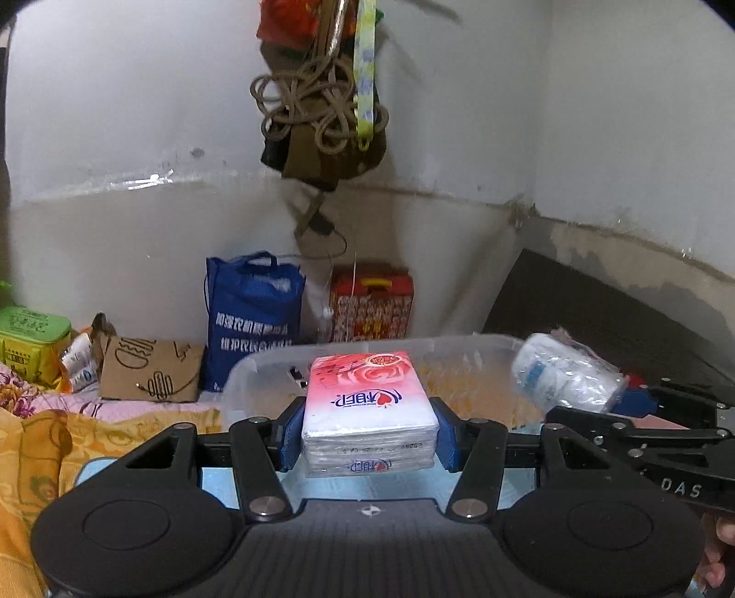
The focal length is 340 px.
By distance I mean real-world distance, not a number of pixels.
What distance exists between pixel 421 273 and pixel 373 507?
3.742 feet

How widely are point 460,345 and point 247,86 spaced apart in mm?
851

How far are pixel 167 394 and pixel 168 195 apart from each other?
0.53 meters

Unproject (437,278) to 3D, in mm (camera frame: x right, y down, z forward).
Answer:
(249, -174, 1196)

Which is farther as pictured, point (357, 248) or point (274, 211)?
point (357, 248)

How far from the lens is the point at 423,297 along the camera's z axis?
1211 millimetres

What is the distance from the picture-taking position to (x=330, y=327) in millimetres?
1095

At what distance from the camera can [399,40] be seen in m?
0.77

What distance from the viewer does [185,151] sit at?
2.357ft

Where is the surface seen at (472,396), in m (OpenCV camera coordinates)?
(0.112, 0.074, 0.350)

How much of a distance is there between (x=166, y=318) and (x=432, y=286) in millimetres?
885

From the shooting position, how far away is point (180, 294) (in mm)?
871

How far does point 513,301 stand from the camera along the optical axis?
48.59 inches

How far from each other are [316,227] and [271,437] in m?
0.89

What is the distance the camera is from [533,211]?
4.023 ft

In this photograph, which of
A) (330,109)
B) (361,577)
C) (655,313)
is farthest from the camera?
(655,313)

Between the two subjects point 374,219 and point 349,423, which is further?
point 374,219

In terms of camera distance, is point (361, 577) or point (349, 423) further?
point (349, 423)

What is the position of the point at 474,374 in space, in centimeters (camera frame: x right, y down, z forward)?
(11.0, 4.8, 34.2)

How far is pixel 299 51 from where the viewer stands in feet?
2.05

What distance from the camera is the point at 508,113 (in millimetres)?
1003

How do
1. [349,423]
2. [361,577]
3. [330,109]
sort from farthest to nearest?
1. [330,109]
2. [349,423]
3. [361,577]

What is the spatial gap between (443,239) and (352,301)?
38.9cm
